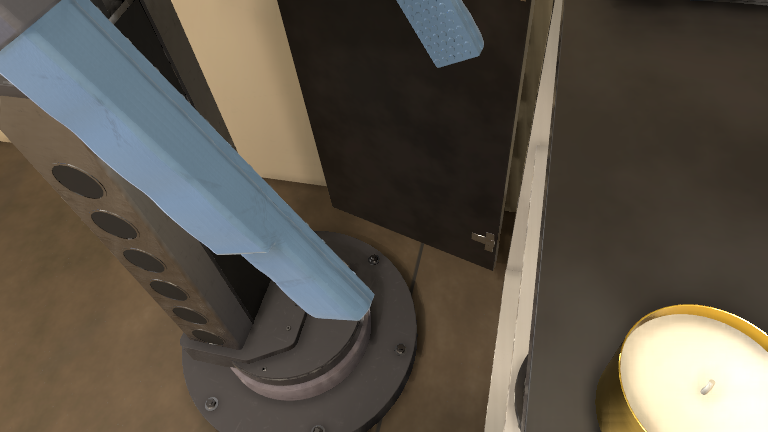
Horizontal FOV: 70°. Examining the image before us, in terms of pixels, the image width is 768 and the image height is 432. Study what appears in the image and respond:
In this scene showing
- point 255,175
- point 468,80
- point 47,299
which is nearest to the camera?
point 255,175

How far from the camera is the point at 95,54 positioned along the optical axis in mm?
118

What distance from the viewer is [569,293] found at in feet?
0.871

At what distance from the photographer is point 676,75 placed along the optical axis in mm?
348

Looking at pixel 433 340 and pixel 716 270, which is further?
pixel 433 340

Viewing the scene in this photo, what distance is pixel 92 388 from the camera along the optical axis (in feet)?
3.702

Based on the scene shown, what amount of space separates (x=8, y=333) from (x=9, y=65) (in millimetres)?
1366

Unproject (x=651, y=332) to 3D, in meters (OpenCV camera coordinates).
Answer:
(0.105, 0.046, 0.217)

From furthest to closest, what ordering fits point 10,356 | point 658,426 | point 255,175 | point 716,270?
1. point 10,356
2. point 716,270
3. point 658,426
4. point 255,175

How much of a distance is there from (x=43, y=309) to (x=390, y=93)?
965 mm

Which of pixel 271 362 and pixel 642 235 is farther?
pixel 271 362

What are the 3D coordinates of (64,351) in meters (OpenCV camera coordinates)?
(-0.688, 0.292, 1.184)

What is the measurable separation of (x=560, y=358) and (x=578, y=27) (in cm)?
24.6

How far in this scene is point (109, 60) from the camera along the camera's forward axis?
0.393 feet

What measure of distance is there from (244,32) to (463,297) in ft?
2.280

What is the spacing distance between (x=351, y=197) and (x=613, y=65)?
844 millimetres

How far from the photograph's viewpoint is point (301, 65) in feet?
3.015

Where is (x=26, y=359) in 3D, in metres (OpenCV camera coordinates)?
(-0.767, 0.308, 1.180)

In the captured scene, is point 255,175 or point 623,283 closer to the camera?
point 255,175

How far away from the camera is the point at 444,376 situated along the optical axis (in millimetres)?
1079

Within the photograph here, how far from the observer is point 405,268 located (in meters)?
1.232

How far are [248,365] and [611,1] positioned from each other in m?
0.825

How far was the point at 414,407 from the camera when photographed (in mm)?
1049
